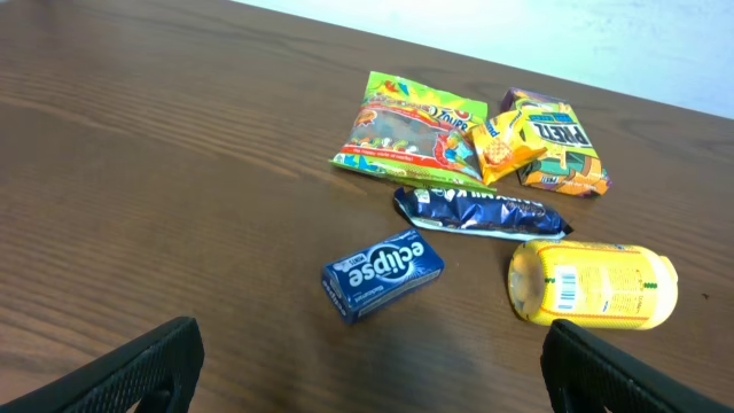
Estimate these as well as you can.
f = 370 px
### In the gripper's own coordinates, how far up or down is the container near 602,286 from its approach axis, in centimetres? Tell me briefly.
The gripper should go 7.2 centimeters down.

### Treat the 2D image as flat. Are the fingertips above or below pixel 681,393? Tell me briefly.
In the 2D image, the fingertips are above pixel 681,393.

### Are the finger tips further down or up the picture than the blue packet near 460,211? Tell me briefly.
In the picture, the finger tips appear further down.

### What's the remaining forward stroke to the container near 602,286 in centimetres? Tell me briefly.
That'd be 11.3 centimeters.

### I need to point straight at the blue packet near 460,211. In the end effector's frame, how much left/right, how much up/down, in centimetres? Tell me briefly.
You'd move 7.3 centimeters right and 6.2 centimeters down.

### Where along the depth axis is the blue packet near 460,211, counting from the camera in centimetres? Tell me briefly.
I'd estimate 29.9 centimeters.

